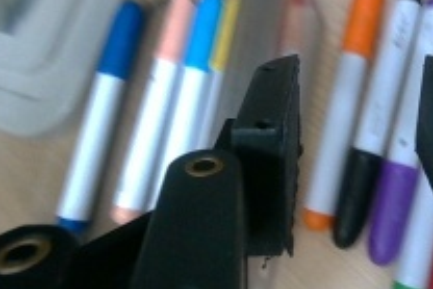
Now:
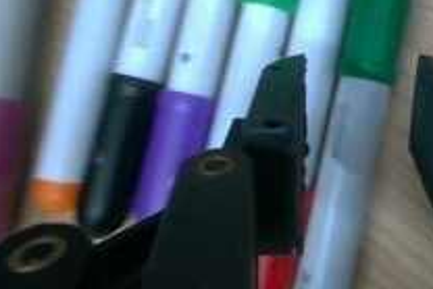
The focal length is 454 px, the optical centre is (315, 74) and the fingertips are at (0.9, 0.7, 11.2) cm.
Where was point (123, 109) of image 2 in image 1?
[361, 171]
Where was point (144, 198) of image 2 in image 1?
[372, 226]
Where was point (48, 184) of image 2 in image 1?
[313, 213]
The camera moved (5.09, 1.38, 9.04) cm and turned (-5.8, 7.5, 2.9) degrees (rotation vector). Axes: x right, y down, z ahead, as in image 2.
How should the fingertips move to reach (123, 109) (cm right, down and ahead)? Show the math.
In image 1: (361, 171)
Lens distortion: small
Without the rotation = (361, 171) rotated by (5.8, -7.5, -2.9) degrees = (305, 122)
Parallax in x = 305 - 123 = 182 px
Pixels from centre = 305 - 315 = -10 px
Depth = (focal length * move right - pixels from centre * move ahead) / parallax = (454 * 5.09 - (-10) * 9.04) / 182 = (2310.86 - (-90.4)) / 182 = 2401.26 / 182 = 13.2 cm
Right of the camera = (x - centre x) * depth / focal length = (123 - 315) * 13.2 / 454 = -5.6 cm
Down from the camera = (y - centre y) * depth / focal length = (109 - 74) * 13.2 / 454 = 1.0 cm
Offset = (right, down, depth) - fingertips = (-5.6, 1.0, 13.2) - (0.9, 0.7, 11.2) = (-6.5, 0.3, 2.0) cm
If I closed now, would that point be between the fingertips? no
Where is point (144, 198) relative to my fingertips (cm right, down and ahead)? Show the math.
In image 1: (372, 226)
Lens distortion: small
Without the rotation = (372, 226) rotated by (5.8, -7.5, -2.9) degrees = (318, 174)
Parallax in x = 318 - 144 = 174 px
Pixels from centre = 318 - 315 = 3 px
Depth = (focal length * move right - pixels from centre * move ahead) / parallax = (454 * 5.09 - 3 * 9.04) / 174 = (2310.86 - 27.12) / 174 = 2283.74 / 174 = 13.1 cm
Right of the camera = (x - centre x) * depth / focal length = (144 - 315) * 13.1 / 454 = -4.9 cm
Down from the camera = (y - centre y) * depth / focal length = (198 - 74) * 13.1 / 454 = 3.6 cm
Offset = (right, down, depth) - fingertips = (-4.9, 3.6, 13.1) - (0.9, 0.7, 11.2) = (-5.8, 2.9, 1.9) cm
If I closed now, would that point be between the fingertips? no
